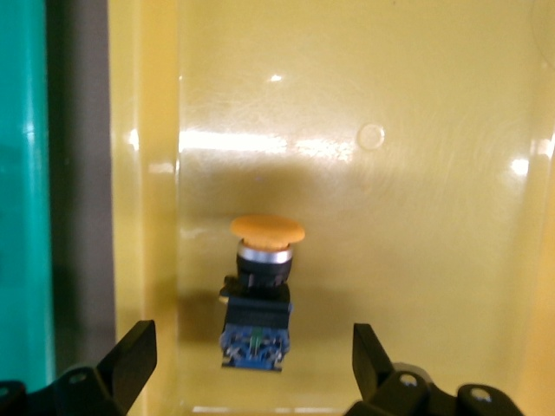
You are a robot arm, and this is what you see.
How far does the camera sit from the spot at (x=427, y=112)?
Somewhere near 7.4 inches.
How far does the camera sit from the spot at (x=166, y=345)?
Somewhere near 7.6 inches.
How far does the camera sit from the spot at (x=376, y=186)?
Somewhere near 7.6 inches.
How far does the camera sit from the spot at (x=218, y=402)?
Somewhere near 8.2 inches.
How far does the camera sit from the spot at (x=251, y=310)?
Somewhere near 6.8 inches.
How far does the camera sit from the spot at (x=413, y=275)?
Somewhere near 7.9 inches.
